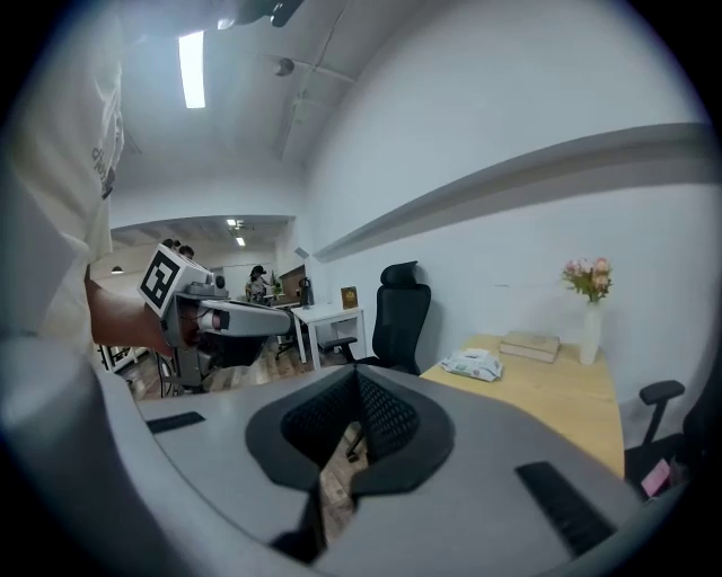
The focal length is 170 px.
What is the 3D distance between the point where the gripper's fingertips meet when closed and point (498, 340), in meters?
0.888

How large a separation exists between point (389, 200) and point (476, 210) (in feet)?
1.781

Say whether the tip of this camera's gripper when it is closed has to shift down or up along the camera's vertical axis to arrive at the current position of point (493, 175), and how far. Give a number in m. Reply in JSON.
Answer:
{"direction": "up", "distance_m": 0.553}

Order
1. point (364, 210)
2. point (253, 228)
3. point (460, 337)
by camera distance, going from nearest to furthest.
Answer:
point (460, 337) → point (364, 210) → point (253, 228)

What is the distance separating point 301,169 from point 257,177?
0.792 m

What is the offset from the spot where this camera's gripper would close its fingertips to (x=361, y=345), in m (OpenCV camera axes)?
(0.022, 0.630, 1.730)

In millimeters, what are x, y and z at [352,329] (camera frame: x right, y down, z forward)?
(-91, 538, 1974)

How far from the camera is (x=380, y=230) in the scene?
1.415m

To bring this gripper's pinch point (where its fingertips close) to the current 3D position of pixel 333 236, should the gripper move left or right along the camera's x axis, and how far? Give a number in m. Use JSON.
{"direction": "left", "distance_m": 0.290}

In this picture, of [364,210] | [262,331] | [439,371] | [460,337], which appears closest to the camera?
[262,331]

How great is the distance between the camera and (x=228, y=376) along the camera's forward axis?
1.743 m

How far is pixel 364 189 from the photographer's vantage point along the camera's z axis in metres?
1.275

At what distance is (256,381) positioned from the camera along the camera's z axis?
5.564ft

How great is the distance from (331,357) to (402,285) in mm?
1731

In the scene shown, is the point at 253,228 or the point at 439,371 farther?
the point at 253,228

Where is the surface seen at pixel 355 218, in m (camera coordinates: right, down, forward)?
(-0.037, -0.578, 1.430)

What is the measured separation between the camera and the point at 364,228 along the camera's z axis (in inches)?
56.05

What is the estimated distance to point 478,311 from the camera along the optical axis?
0.796 meters

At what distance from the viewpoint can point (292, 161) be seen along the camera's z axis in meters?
2.514

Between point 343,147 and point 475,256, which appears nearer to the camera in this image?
point 475,256

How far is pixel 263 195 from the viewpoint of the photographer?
7.372 ft

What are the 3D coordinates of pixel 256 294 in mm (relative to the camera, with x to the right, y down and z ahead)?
(-2206, 224, 3311)

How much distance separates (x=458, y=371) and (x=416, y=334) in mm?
451

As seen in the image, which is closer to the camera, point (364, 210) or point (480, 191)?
point (480, 191)

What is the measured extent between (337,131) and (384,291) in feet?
6.193

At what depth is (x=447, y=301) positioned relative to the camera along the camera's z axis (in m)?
0.961

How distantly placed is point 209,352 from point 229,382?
2312 mm
